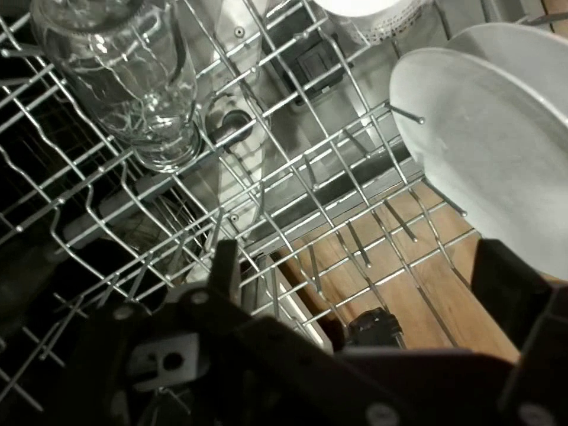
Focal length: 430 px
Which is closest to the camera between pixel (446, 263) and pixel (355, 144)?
pixel (355, 144)

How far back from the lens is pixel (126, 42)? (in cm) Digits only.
22.3

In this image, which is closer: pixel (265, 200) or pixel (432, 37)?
pixel (432, 37)

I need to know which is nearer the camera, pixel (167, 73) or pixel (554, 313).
pixel (554, 313)

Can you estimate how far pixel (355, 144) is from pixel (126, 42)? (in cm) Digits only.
21.0

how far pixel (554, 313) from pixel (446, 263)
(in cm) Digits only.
36.2

